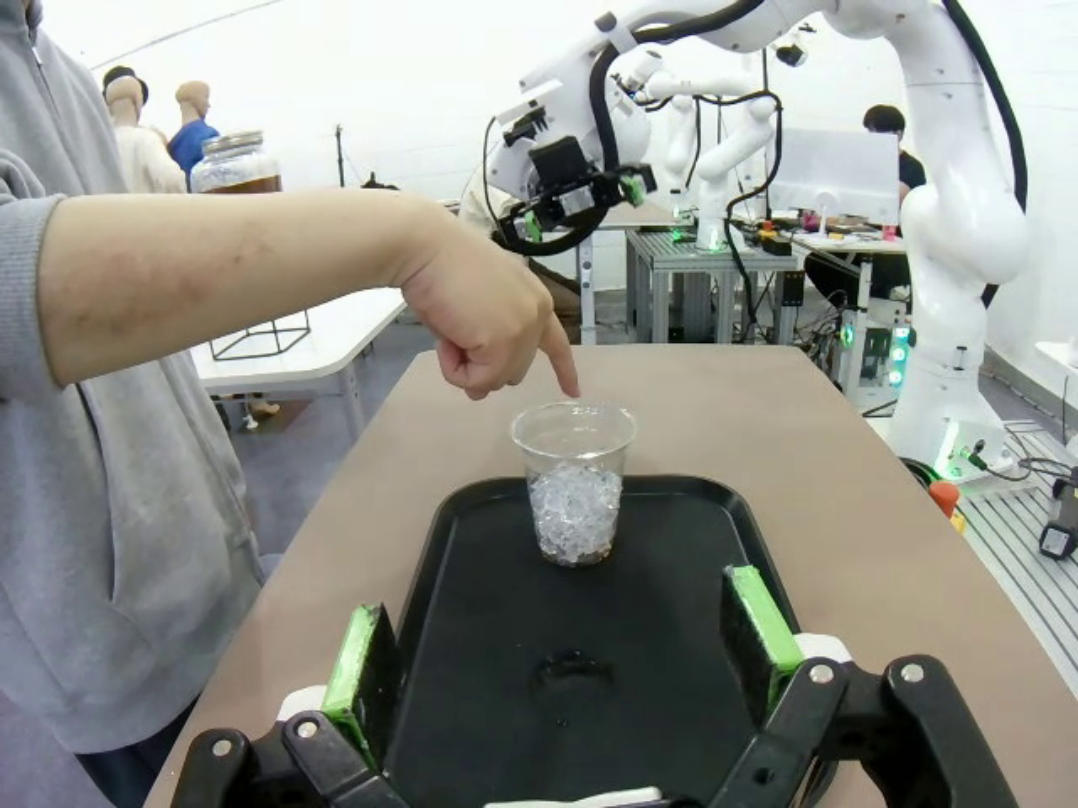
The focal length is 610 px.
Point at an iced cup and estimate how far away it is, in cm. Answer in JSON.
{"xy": [566, 475], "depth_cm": 40.6}
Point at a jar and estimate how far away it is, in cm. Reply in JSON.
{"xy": [238, 167], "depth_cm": 83.4}
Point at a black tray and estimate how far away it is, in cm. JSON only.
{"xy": [560, 682], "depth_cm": 35.7}
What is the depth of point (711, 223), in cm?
226.6
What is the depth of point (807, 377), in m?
0.783
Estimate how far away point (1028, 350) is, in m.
2.534
